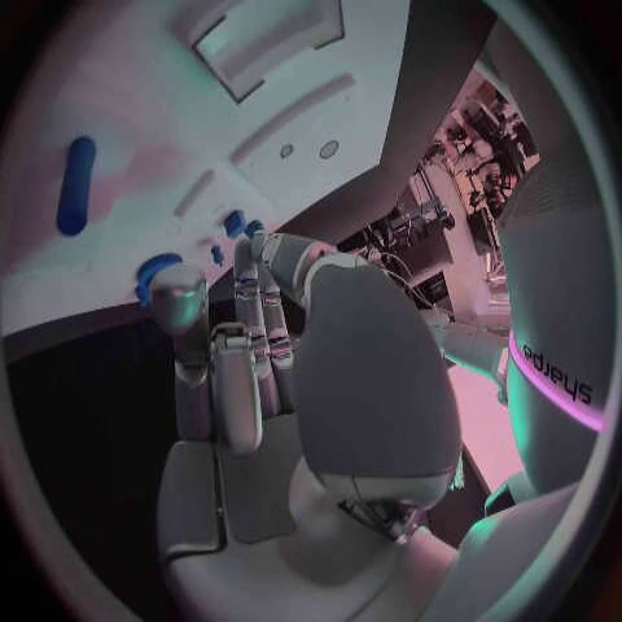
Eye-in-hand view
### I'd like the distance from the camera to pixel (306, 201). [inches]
9.6

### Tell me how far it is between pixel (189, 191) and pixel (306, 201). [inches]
6.7

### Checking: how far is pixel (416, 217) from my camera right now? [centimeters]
124.5

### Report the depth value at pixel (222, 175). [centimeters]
12.4

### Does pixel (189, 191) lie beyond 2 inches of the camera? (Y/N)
Y

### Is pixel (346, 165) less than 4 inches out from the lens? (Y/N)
N

